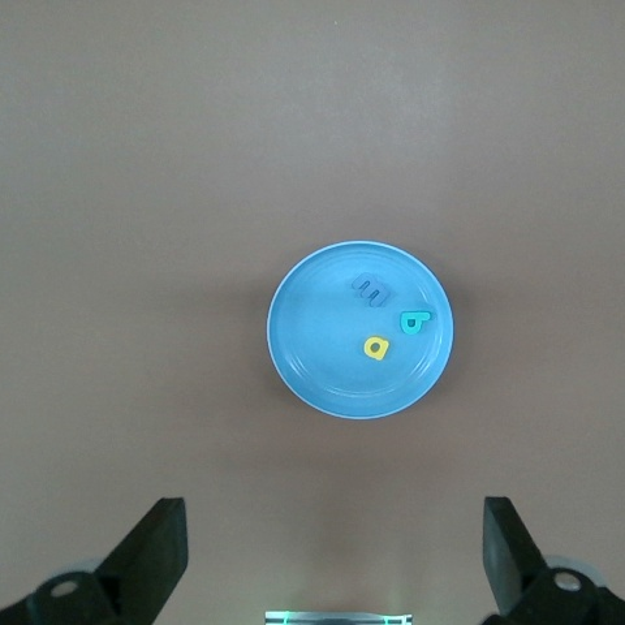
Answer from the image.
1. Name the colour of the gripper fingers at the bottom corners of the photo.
The gripper fingers are black.
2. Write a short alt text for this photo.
A round plate holding three small letter-shaped pieces sits on a plain surface, with dark gripper fingers at the bottom edge.
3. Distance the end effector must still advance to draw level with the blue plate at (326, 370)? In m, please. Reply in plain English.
Close to 0.397 meters.
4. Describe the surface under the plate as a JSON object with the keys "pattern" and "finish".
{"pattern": "plain", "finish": "smooth"}
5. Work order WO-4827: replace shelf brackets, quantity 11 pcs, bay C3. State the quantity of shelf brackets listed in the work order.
11 pcs
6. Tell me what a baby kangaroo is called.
A baby kangaroo is called a joey.
